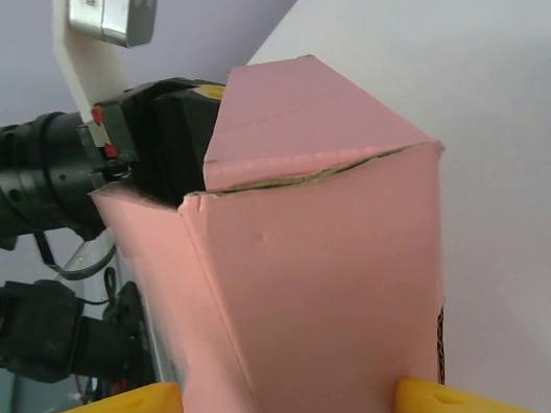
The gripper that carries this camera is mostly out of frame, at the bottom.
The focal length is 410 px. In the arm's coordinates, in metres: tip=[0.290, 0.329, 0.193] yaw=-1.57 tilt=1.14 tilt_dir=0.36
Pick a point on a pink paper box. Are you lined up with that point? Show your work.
Pink paper box: pixel (291, 277)
Where the gripper would land if lowered straight down: (290, 401)
Gap right in the image ~ 0.018 m
Gap up in the image ~ 0.017 m
Image right, in the arm's axes = (cos(yaw), sin(yaw)) = (cos(-1.57), sin(-1.57)) = (0.001, -1.000)
Image up, in the arm's axes = (-sin(yaw), cos(yaw)) = (1.000, 0.001)
Move = gap right * image right + gap up * image up = 0.018 * (0.001, -1.000) + 0.017 * (1.000, 0.001) = (0.017, -0.018) m
New position = tip + move = (0.290, 0.329) + (0.017, -0.018) = (0.307, 0.311) m
Length of the move = sqrt(0.017**2 + (-0.018)**2) = 0.025 m
Lined up (within 0.02 m)? 0.025 >= 0.02, so no
